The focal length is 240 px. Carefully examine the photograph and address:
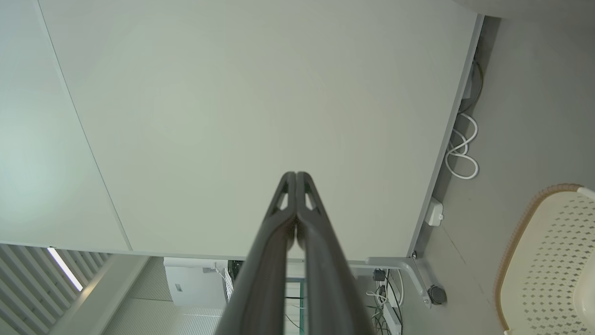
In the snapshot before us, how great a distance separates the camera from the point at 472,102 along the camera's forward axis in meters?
0.71

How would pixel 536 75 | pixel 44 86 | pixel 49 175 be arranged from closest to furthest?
pixel 536 75 → pixel 44 86 → pixel 49 175

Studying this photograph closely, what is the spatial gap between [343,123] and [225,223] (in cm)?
58.0

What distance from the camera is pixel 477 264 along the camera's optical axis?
0.68 metres

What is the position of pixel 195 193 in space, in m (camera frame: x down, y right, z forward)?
(0.093, -0.370, 0.852)

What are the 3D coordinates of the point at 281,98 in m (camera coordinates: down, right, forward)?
(-0.200, -0.046, 0.688)

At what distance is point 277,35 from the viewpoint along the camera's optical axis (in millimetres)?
611

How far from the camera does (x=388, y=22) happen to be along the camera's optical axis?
59.1 cm

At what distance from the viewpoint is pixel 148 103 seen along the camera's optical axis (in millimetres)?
697

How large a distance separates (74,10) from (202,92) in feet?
1.22

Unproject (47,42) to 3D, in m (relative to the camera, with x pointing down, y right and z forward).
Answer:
(-0.347, -0.695, 0.612)

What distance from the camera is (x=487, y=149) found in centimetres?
65.0

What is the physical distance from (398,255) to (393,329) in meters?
0.57

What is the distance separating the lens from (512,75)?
1.851 feet

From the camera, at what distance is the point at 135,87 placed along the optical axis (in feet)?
2.21

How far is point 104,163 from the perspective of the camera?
31.35 inches

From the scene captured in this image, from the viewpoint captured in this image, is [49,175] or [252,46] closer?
[252,46]

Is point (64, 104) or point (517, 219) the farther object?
point (64, 104)

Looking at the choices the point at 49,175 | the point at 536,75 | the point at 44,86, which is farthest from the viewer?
the point at 49,175

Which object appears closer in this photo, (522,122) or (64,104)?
(522,122)

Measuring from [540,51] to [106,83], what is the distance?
3.625 ft

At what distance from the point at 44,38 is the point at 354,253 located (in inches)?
48.51

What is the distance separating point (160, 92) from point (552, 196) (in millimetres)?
893
